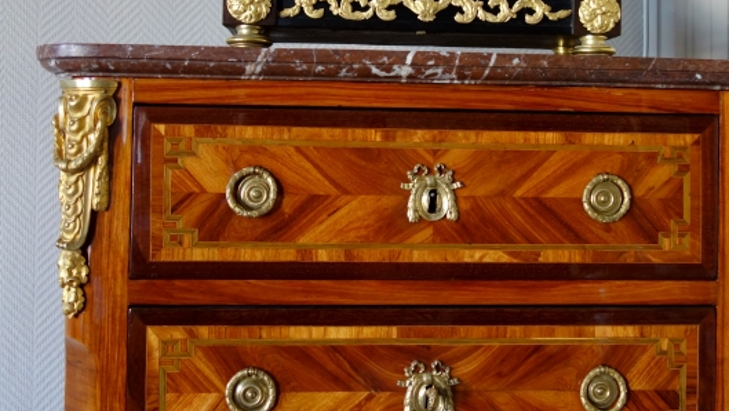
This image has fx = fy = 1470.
Operator: what depth is the marble top at
(in m) Digits only.
Robot: 1.43
Operator: What's the z-distance of the gilded scroll ornament at (421, 7) from the camera (m)? Digits only.
Robot: 1.55
Operator: Work out how far the wooden commode is from the camera's viewpoint. (in m) Digits only.
Robot: 1.45
Operator: distance from camera to the drawer front at (389, 203) (m)? Digits only.
Robot: 1.45
